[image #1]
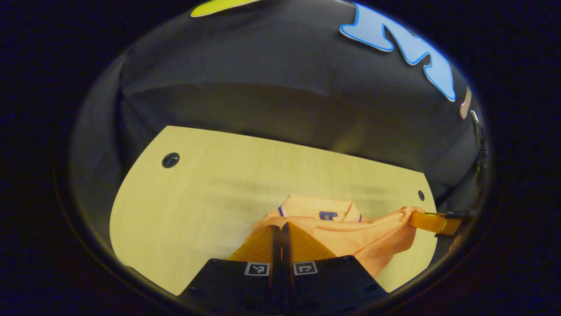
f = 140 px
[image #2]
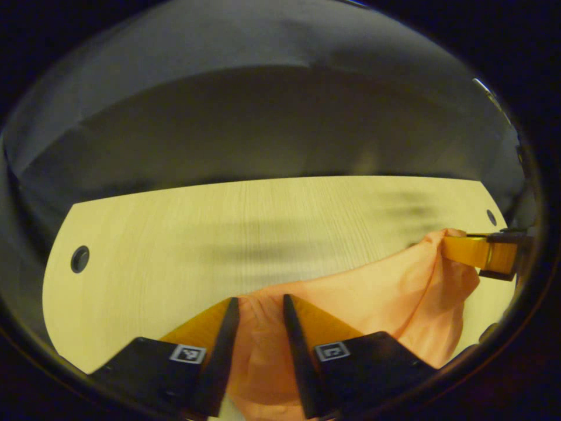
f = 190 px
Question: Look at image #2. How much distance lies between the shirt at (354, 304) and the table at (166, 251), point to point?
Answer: approx 230 mm

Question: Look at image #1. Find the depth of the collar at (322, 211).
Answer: The camera is 282 mm from the collar at (322, 211).

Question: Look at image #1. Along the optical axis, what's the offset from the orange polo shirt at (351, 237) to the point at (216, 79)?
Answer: 47 mm more distance.

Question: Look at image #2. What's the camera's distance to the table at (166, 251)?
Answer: The camera is 200 mm from the table at (166, 251).

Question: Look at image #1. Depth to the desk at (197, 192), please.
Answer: I'd say 272 mm.

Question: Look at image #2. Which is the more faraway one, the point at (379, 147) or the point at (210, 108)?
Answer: The point at (379, 147), I'd say.

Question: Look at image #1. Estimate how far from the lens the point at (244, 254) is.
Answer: The point at (244, 254) sits about 79 mm away.

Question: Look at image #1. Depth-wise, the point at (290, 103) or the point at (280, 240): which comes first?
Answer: That would be the point at (280, 240).

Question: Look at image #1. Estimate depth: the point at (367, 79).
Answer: Estimated at 231 mm.

